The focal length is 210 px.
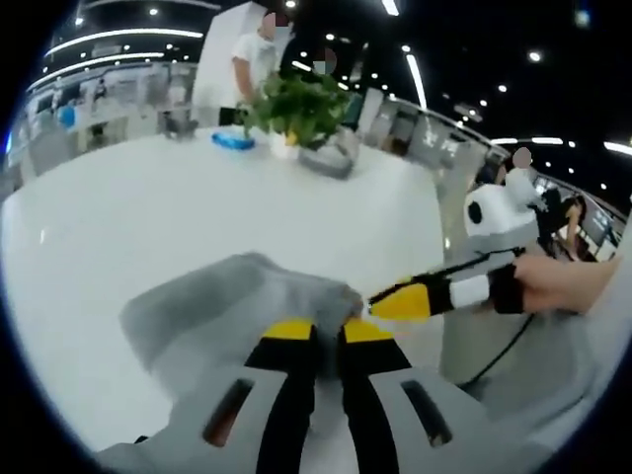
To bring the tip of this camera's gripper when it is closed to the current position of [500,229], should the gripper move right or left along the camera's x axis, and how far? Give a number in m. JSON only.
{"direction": "right", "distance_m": 0.163}

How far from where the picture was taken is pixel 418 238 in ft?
1.488

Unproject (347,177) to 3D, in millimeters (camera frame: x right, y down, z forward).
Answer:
(75, -182, 676)

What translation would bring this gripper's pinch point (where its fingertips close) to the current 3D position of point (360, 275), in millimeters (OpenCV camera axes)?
(57, 12, 179)

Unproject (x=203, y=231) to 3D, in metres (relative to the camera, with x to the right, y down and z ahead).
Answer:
(-0.185, -0.001, 0.287)

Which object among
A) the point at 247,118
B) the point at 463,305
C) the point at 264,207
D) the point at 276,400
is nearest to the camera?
the point at 276,400

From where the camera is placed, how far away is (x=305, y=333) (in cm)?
9.5

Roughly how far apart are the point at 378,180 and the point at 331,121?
11.74 inches

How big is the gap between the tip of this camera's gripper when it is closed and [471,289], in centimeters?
11.4

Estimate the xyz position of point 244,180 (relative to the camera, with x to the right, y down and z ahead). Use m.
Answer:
(-0.192, -0.126, 0.472)

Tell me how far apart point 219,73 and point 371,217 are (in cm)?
300.9

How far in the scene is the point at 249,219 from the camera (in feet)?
1.128

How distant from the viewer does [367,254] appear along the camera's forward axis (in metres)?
0.352

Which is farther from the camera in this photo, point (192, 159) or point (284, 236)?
point (192, 159)

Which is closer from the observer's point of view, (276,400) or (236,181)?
(276,400)

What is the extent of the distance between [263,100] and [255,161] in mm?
213

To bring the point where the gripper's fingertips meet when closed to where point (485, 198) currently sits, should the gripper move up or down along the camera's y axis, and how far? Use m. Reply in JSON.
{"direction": "up", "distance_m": 0.083}

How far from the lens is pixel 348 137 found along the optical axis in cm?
71.2

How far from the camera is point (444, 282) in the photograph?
0.138m

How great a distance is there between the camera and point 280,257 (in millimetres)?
290

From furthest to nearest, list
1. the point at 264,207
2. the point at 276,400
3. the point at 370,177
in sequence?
1. the point at 370,177
2. the point at 264,207
3. the point at 276,400

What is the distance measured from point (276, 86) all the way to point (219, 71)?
8.297 feet

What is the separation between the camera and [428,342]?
8.66 inches

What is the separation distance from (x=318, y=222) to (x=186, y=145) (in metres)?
0.635

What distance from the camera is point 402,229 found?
470mm

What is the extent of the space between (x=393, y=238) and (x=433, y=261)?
3.83 inches

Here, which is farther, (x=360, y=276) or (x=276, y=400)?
(x=360, y=276)
